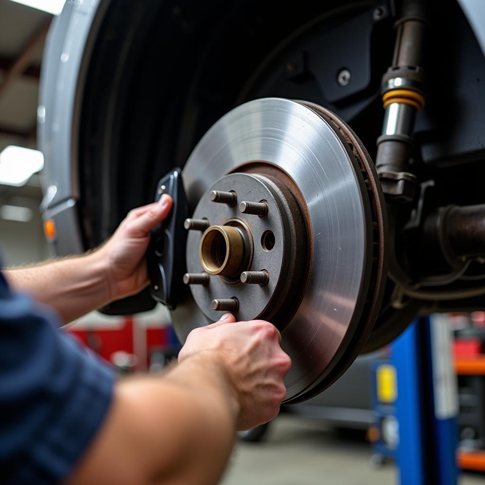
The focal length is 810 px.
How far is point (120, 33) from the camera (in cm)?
117.0
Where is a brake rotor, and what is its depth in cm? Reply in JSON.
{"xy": [300, 229], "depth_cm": 84.9}
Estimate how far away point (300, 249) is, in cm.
84.5
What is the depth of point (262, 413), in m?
0.774
